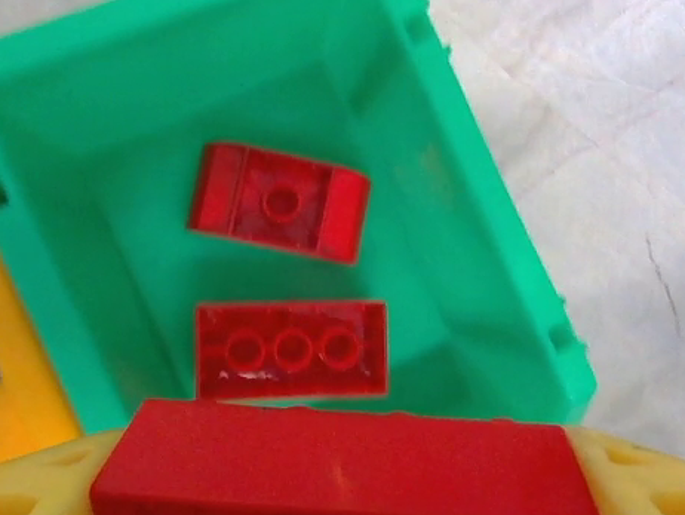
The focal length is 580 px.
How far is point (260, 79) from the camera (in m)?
0.21
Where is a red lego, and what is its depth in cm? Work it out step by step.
Pixel: (220, 499)
Endpoints: (91, 498), (592, 498)
Size in the image = 592 − 91 = 501 px
Real size ≈ 6.3 cm
Distance = focal length × real size ÷ size in the image = 580 × 6.3 ÷ 501 = 7.3 cm
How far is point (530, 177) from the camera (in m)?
0.23
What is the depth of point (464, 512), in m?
0.07
